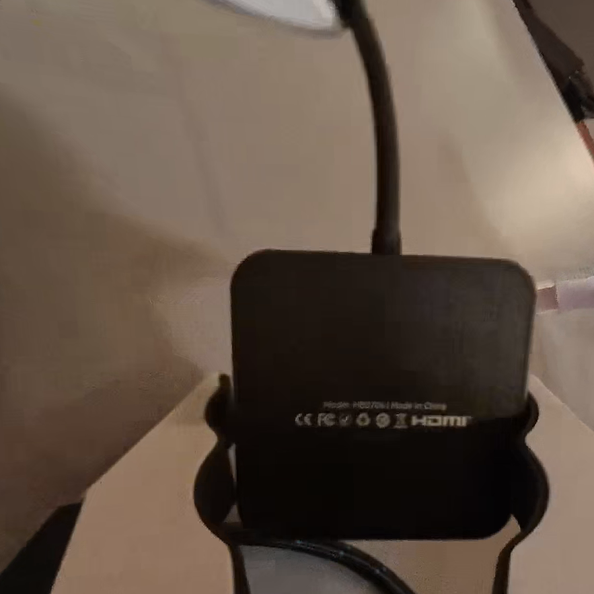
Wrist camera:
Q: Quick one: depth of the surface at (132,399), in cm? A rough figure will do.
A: roughly 15 centimetres
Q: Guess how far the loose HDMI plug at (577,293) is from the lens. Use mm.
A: roughly 248 millimetres
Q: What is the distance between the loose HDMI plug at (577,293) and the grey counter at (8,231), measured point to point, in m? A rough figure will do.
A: roughly 0.22 metres
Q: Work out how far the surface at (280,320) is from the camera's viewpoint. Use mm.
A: roughly 109 millimetres
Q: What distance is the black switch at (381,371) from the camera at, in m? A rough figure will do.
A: roughly 0.11 metres
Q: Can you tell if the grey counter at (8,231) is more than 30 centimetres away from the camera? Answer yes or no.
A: no
